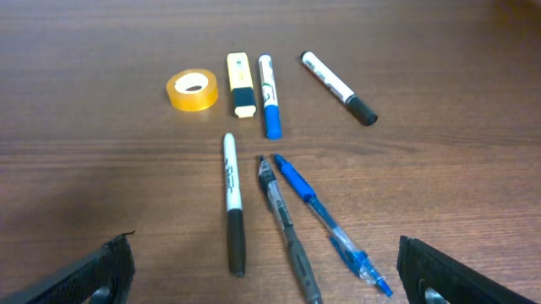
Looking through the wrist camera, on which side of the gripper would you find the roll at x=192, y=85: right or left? left
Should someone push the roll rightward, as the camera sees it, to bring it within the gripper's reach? yes
